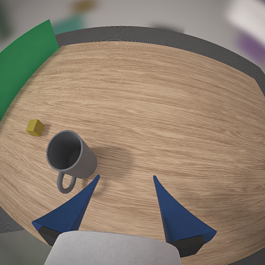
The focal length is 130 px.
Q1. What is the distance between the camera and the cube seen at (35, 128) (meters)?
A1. Roughly 0.263 m

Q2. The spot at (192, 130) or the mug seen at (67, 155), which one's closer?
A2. The mug seen at (67, 155)

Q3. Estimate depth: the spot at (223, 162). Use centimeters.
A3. Roughly 25.5 cm

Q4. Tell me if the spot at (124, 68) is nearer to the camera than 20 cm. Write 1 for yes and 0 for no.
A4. 0

